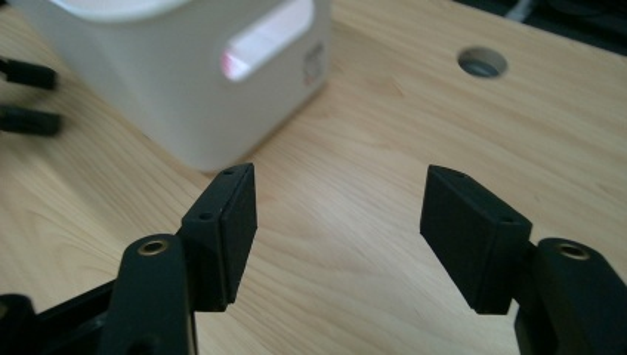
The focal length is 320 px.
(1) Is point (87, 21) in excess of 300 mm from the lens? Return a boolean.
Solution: false
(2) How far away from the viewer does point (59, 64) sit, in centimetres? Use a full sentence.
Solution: The depth of point (59, 64) is 35 cm.
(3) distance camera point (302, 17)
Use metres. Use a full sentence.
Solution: Seen from the camera, point (302, 17) lies at a depth of 0.30 m.
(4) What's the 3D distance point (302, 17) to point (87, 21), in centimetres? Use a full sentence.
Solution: The Euclidean distance from point (302, 17) to point (87, 21) measures 19 cm.
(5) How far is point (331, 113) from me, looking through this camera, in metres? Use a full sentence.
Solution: The range from the camera to point (331, 113) is 0.30 m.
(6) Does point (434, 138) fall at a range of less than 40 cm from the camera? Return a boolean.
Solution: true
